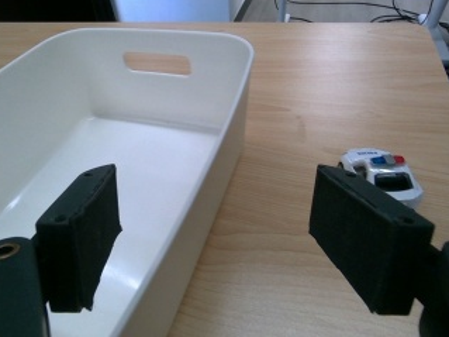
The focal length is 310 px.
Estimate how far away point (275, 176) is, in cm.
25.9
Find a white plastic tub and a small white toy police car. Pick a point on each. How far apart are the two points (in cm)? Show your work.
White plastic tub: pixel (69, 113), depth ≈ 32.5 cm
Small white toy police car: pixel (382, 167), depth ≈ 20.7 cm
Difference in the image plane ≈ 26.4 cm
Depth difference = 32.5 - 20.7 = 11.8 cm
Distance = sqrt(difference in the image plane^2 + depth difference^2) = sqrt(26.4^2 + 11.8^2) = 28.9 cm
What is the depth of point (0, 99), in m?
0.257
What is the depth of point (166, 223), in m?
0.241
